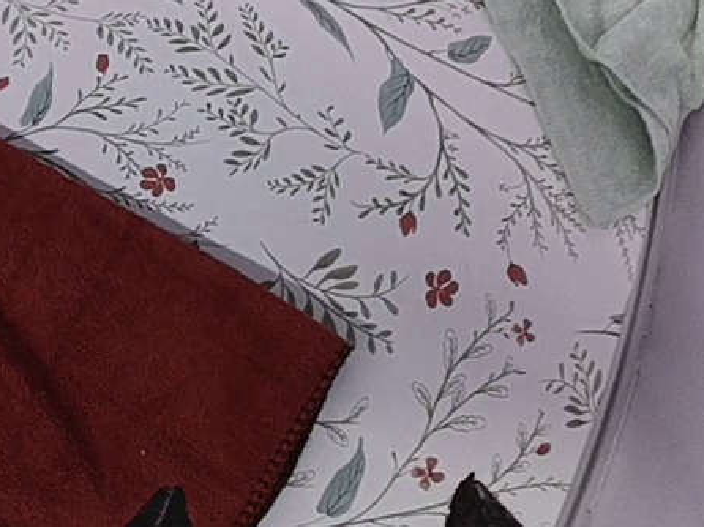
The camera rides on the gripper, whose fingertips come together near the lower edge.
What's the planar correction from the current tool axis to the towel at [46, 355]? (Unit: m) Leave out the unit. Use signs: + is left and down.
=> (0.105, 0.035)
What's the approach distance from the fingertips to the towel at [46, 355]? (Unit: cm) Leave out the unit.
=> 8.8
